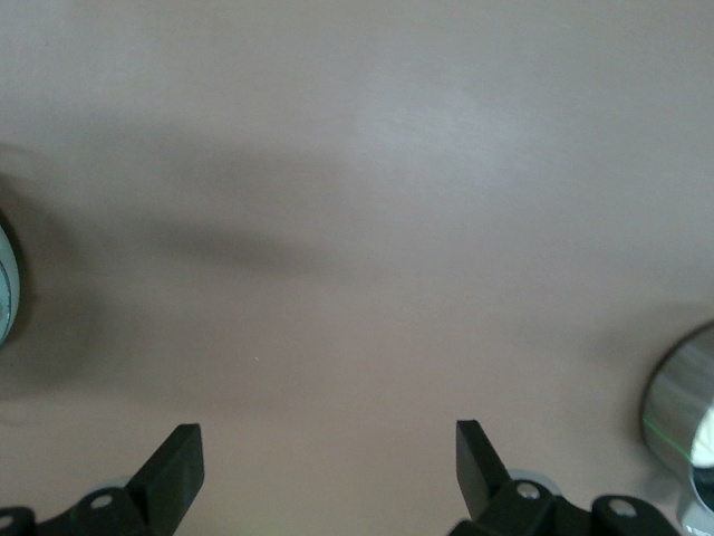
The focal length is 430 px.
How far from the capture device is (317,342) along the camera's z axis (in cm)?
48.5

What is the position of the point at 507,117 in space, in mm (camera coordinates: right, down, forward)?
(144, -149, 422)

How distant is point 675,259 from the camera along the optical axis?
0.469m

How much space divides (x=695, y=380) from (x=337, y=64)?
50.2 cm

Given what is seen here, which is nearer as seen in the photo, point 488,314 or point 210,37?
point 210,37

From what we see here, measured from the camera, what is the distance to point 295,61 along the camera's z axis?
15.85 inches

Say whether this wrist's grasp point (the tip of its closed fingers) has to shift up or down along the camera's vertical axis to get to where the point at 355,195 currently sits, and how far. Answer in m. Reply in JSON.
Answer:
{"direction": "up", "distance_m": 0.135}

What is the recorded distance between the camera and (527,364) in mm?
501

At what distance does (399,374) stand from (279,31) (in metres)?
0.376

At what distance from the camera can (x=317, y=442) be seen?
0.522 m

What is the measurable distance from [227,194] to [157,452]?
345mm

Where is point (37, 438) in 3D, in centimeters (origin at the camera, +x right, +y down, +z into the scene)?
(-38.4, 20.1, 50.9)

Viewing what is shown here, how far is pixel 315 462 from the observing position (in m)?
0.531

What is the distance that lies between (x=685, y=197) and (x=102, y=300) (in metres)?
0.632

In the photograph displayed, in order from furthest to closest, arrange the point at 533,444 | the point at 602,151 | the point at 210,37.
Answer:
the point at 533,444 → the point at 602,151 → the point at 210,37

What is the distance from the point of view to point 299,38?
0.397m

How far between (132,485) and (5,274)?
0.416 meters

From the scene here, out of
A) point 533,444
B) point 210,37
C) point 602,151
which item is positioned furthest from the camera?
point 533,444

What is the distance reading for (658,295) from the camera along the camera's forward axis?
0.481m

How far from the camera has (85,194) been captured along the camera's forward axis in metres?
0.432

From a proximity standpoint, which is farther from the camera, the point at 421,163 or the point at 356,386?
the point at 356,386

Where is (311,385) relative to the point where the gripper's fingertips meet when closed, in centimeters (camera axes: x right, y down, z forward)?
(-4.5, 7.5, 33.6)

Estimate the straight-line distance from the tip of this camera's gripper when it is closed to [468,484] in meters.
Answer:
0.055

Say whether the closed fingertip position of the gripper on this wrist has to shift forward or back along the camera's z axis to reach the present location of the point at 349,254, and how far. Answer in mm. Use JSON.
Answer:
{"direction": "forward", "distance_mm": 293}

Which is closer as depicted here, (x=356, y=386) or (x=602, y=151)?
(x=602, y=151)

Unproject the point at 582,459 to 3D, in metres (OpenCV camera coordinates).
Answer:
(0.283, 0.241, 0.543)

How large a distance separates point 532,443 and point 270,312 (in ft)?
1.185
